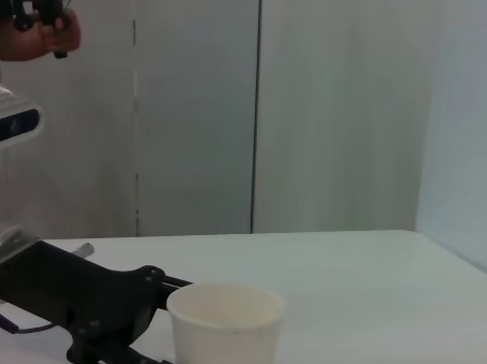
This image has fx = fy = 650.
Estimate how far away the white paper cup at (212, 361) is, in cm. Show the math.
True size ≈ 5.9 cm
Endpoints: (176, 361), (273, 361)
Size in the image = 273 - 176 = 97 px
Depth = focal length × true size / size in the image = 650 × 5.9 / 97 = 39.5 cm
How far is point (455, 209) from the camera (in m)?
0.85
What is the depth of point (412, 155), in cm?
123.7
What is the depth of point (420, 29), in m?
1.19
